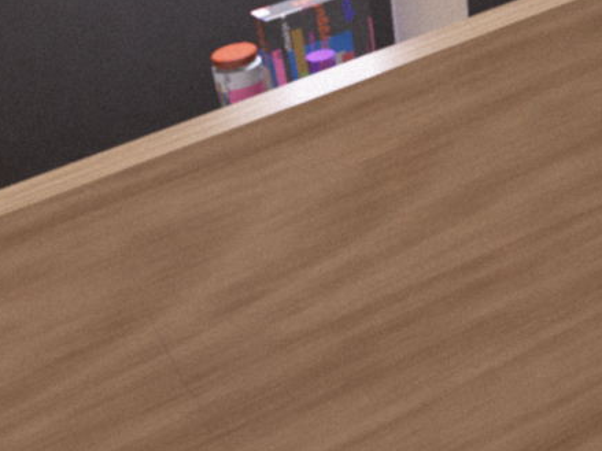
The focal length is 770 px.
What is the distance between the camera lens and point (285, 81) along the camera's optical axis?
3.544 feet

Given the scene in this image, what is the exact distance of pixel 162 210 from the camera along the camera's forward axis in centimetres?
27.1

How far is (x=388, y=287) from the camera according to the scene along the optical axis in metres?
0.337

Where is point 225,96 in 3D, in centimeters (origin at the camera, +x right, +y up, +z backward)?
(-11.2, 19.2, -113.1)

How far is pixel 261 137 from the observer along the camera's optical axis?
0.277m

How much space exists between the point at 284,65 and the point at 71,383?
83.7 cm

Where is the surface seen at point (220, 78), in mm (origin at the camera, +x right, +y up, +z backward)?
(-119, 216, -1118)

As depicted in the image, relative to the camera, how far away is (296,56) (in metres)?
1.071

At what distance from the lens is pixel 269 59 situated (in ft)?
3.523

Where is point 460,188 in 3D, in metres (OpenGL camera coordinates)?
(0.067, 0.016, -0.332)

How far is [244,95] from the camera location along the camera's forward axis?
1123 mm

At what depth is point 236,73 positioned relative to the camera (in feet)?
3.622

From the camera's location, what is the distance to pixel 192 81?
53.82 inches
